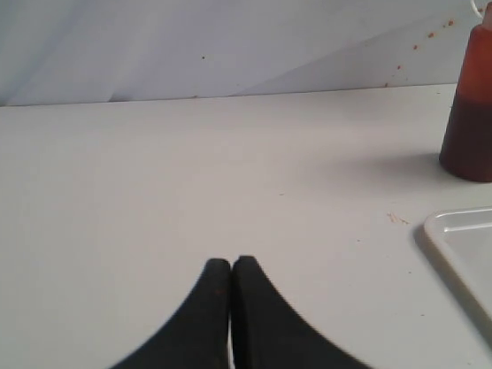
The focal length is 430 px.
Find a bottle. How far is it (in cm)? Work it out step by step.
Pixel: (478, 113)
Endpoints: (475, 26), (475, 181)
Apparent span = 181 - 26 = 155 px
True span ≈ 15.3 cm
Depth = focal length * true span / apparent span = 430 * 15.3 / 155 = 42.4 cm
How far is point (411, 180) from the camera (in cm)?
46.5
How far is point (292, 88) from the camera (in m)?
0.679
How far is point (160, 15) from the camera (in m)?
0.606
